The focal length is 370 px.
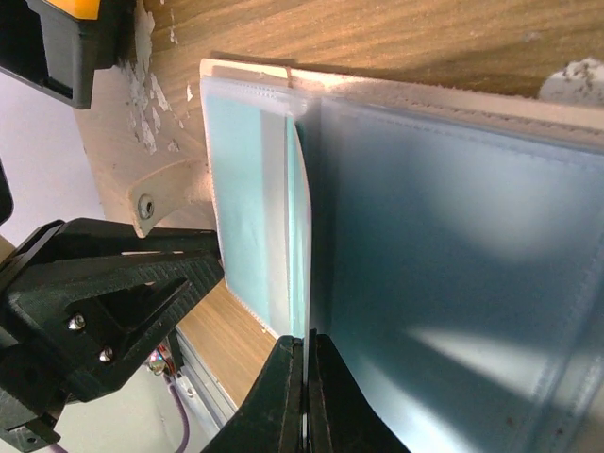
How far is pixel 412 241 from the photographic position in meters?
0.078

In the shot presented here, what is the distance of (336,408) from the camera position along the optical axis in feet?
0.194

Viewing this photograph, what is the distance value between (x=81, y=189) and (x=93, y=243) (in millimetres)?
567

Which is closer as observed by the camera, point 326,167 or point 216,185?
point 326,167

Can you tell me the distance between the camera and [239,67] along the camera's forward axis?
12.5 cm

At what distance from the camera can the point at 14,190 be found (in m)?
0.605

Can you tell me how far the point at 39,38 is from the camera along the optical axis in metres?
0.231

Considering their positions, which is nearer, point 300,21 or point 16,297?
point 300,21

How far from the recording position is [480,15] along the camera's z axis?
0.198ft

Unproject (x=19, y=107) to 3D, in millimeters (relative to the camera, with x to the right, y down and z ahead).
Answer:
(-448, -191, 576)

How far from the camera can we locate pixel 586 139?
2.03 inches

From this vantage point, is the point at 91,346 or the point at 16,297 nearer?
the point at 16,297

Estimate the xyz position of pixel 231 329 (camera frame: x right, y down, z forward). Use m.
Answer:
(-0.044, 0.062, 0.225)

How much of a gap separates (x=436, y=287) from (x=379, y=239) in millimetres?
17

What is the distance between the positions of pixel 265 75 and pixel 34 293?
0.393 ft

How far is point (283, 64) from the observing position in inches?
4.22

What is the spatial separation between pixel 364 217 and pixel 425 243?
18 mm

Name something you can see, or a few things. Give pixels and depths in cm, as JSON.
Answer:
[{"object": "card", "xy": [295, 244], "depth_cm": 11.7}]
